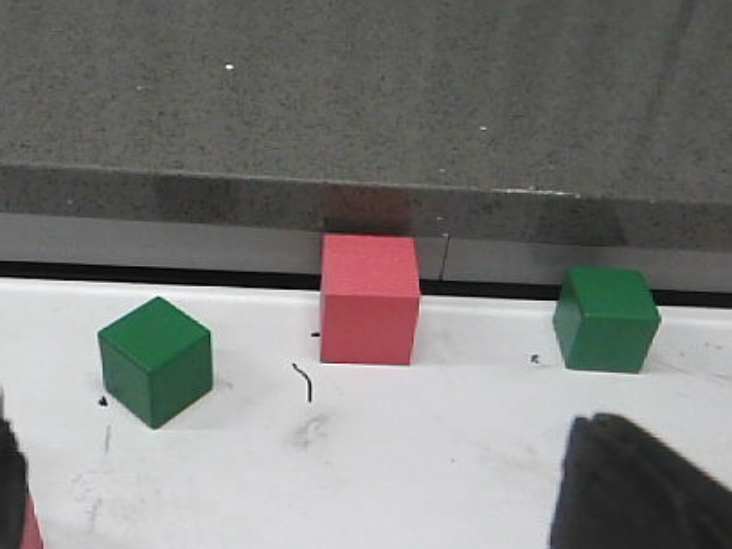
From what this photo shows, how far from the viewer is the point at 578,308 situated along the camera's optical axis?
570mm

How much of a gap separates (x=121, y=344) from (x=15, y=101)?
0.222 m

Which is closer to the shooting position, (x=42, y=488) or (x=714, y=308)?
(x=42, y=488)

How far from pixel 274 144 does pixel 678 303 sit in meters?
0.311

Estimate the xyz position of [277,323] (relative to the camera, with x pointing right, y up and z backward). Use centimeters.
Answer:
(-6.0, -3.3, -59.8)

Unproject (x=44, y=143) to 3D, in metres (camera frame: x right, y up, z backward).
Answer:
(-0.213, 0.087, -0.573)

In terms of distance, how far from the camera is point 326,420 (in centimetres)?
53.5

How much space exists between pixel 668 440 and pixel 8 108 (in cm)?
48.5

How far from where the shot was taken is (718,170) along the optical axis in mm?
616

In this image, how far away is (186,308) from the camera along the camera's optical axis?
0.600 m

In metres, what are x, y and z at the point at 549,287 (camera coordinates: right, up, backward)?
(0.131, -0.009, -0.644)

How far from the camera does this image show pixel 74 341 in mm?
567

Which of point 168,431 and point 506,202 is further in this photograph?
point 506,202

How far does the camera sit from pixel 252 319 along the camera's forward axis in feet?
1.964

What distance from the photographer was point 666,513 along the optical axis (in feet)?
0.300

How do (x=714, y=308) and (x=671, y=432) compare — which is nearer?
(x=671, y=432)

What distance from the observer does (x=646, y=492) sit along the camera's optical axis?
0.095 metres

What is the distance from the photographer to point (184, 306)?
602 mm

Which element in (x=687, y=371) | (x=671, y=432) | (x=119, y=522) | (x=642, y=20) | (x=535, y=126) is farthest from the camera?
(x=642, y=20)

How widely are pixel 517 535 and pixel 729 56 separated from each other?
477mm

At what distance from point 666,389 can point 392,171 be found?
0.735ft

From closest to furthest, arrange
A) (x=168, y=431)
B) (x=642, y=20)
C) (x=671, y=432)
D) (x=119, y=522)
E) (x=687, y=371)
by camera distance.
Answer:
1. (x=119, y=522)
2. (x=168, y=431)
3. (x=671, y=432)
4. (x=687, y=371)
5. (x=642, y=20)

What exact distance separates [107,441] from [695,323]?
405 millimetres
